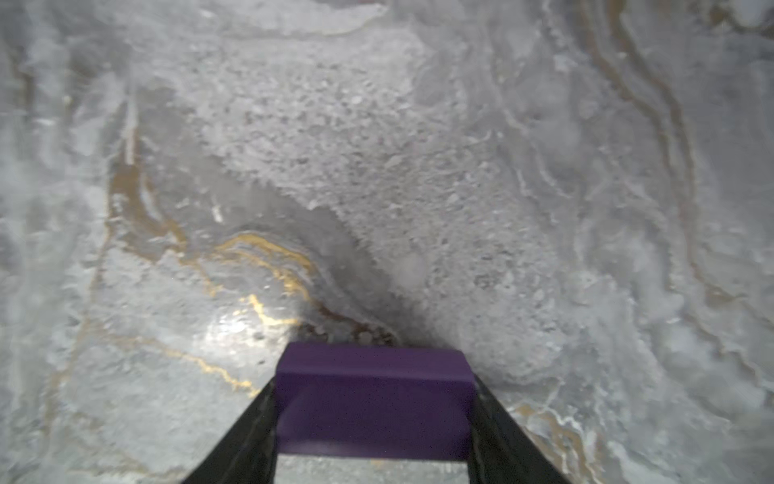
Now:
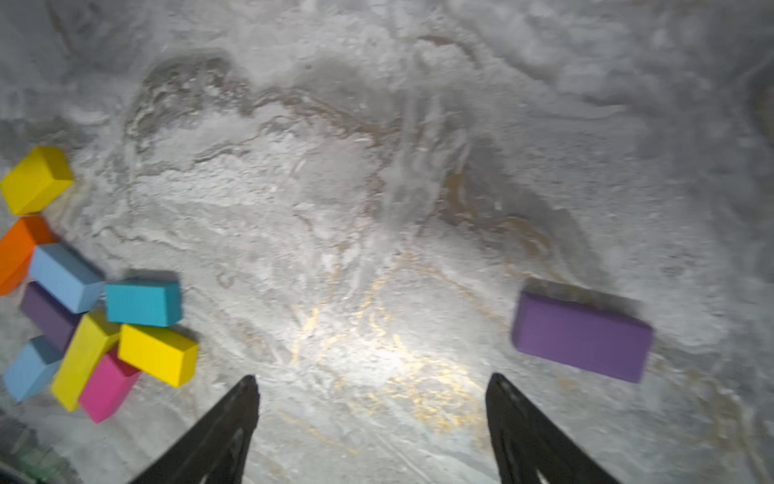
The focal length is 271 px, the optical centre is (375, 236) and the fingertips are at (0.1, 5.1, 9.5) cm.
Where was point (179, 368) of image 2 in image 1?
out of view
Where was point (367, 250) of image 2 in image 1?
[16, 327]
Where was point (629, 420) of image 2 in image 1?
[461, 480]
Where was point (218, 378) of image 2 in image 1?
out of view
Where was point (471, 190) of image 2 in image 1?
[163, 193]
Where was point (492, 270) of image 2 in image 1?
[238, 324]
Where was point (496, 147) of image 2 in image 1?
[184, 104]
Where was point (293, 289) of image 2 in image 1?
out of view
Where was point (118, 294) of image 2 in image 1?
out of view
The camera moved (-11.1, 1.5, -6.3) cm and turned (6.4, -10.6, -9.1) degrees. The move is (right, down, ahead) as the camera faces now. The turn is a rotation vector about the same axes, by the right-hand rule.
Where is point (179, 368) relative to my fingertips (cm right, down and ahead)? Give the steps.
Same point in image 1: out of view, so can't triangulate
Depth by eye ≈ 20.7 cm
Right of the camera ≈ -14.9 cm
Down from the camera ≈ 9.4 cm
From the fingertips = (right, down, depth) - fingertips = (-14.9, 9.4, 20.7) - (0.1, 5.1, 9.5) = (-15.0, 4.3, 11.2) cm
Between the fingers? no
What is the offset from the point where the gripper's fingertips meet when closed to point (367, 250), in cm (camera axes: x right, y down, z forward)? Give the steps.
Same point in image 1: (16, 327)
Lens distortion: small
With the camera's turn undone = (16, 327) rotated by (-6.4, 10.6, 9.1) degrees = (111, 295)
Shift in x = 111 - 367 = -256 px
Pixels from centre = 111 - 375 = -264 px
Depth = (focal length × move right - pixels from centre × move ahead) / shift = (271 × (-11.1) - (-264) × (-6.3)) / (-256) = (-3008.1 - 1663.2) / (-256) = -4671.3 / (-256) = 18.2 cm
Right of the camera = (x - centre x) × depth / focal length = (367 - 375) × 18.2 / 271 = -0.5 cm
Down from the camera = (y - centre y) × depth / focal length = (250 - 236) × 18.2 / 271 = 0.9 cm
From the fingertips = (right, down, depth) - fingertips = (-0.5, 0.9, 18.2) - (0.1, 5.1, 9.5) = (-0.6, -4.2, 8.7) cm
Between the fingers? no
